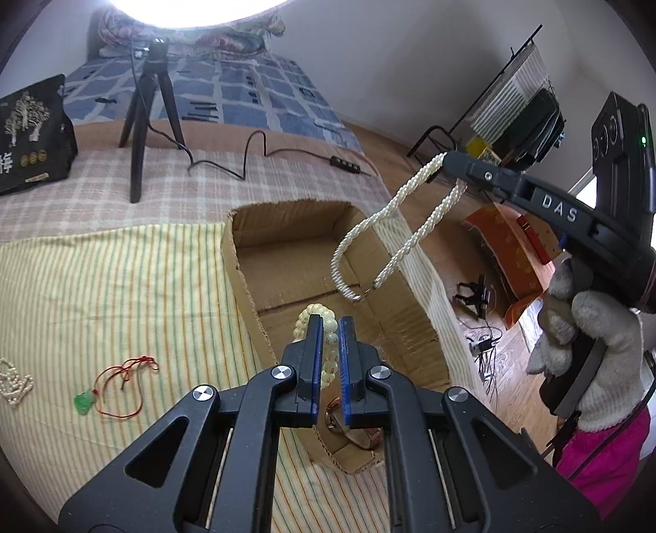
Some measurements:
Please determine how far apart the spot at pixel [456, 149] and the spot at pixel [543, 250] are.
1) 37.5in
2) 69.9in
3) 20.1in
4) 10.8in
1

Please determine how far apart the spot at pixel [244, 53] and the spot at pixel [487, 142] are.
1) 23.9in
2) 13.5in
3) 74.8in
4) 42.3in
3

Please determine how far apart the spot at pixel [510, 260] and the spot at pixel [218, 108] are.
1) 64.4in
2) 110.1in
1

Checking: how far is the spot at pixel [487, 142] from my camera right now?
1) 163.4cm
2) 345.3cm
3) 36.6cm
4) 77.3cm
1

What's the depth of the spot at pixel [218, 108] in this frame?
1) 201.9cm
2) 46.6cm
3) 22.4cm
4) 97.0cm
2

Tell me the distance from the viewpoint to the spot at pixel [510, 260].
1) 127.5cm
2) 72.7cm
1

